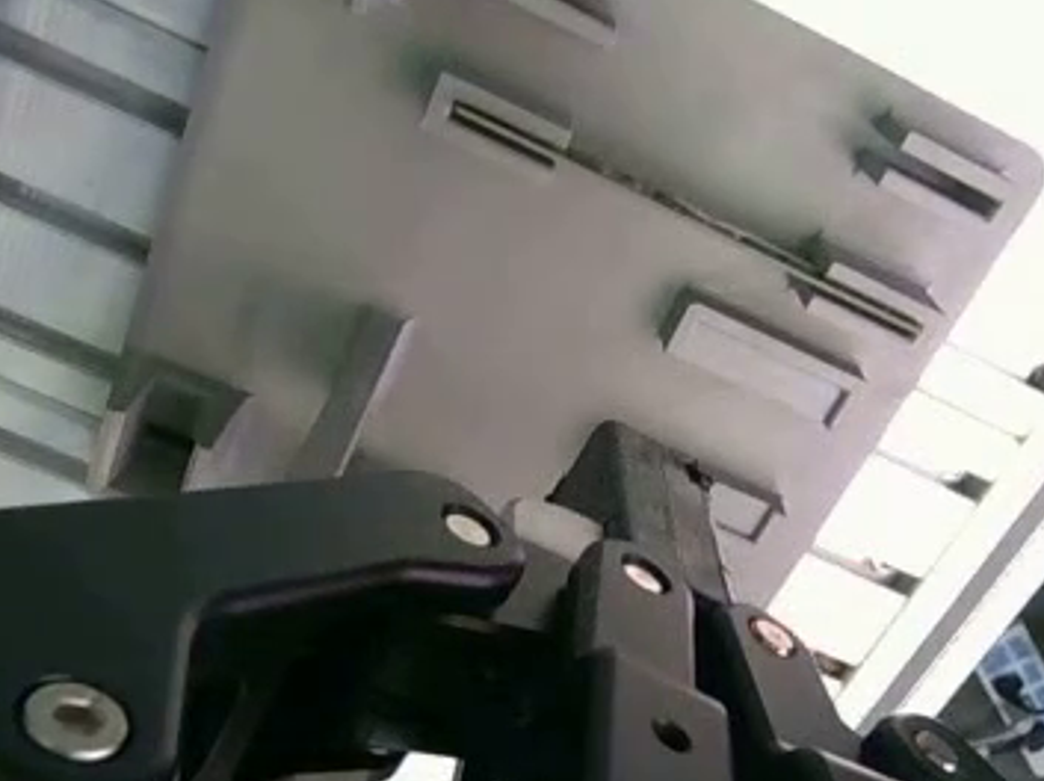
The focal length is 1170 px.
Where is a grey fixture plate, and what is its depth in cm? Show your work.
Pixel: (323, 208)
Edge pixels: (202, 80), (880, 428)
Size in the image = √((880 − 202)² + (428 − 80)²) = 762 px
Physical size ≈ 21.5 cm
Distance = focal length × physical size / size in the image = 1170 × 21.5 / 762 = 33.0 cm
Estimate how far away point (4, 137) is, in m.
0.323
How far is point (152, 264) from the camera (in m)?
0.335
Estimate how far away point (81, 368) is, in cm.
35.7
